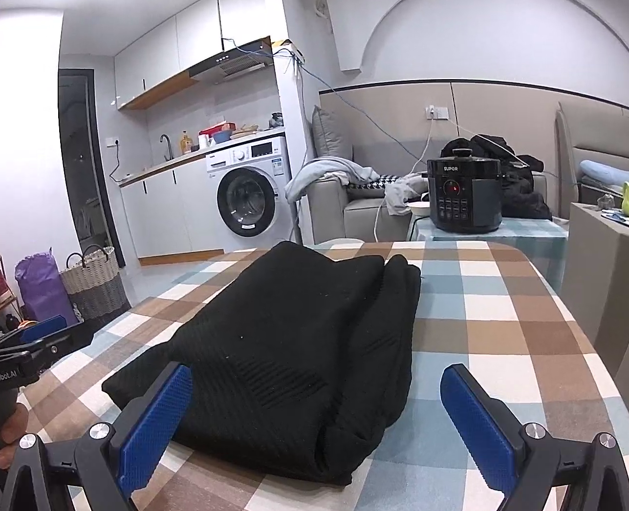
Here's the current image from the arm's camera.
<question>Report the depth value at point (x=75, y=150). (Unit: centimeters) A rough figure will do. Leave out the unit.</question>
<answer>243</answer>
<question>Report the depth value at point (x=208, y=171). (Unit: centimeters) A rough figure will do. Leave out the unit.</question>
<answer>233</answer>
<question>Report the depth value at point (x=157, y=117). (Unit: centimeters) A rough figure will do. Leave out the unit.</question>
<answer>306</answer>
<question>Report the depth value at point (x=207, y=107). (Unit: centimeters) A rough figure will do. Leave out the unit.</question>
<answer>292</answer>
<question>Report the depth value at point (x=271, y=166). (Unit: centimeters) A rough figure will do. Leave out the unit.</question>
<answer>218</answer>
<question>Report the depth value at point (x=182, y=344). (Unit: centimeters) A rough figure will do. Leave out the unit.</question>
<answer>29</answer>
